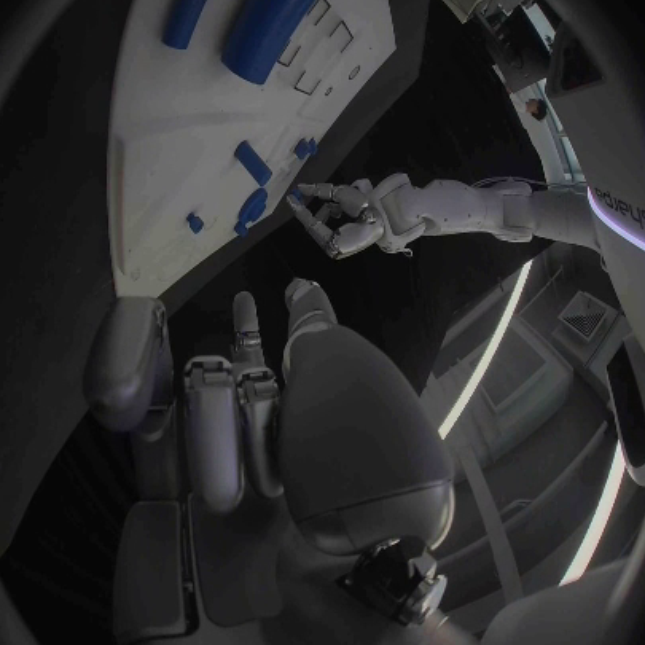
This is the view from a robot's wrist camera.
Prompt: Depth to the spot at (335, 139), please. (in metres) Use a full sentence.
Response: The camera sees the spot at (335, 139) at a depth of 0.446 m.

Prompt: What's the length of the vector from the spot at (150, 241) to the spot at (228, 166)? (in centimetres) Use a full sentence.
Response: Measured point to point, the spot at (150, 241) and the spot at (228, 166) are 9.2 cm apart.

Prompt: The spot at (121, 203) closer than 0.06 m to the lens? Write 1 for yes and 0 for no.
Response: 0

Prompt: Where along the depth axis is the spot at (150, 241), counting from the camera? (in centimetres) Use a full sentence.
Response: The spot at (150, 241) appears at a camera distance of 13.7 cm.

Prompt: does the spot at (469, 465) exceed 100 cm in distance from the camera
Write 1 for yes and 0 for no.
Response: 1

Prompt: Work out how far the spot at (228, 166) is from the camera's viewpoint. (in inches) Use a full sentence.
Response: From where the picture was taken, the spot at (228, 166) is about 6.9 in away.

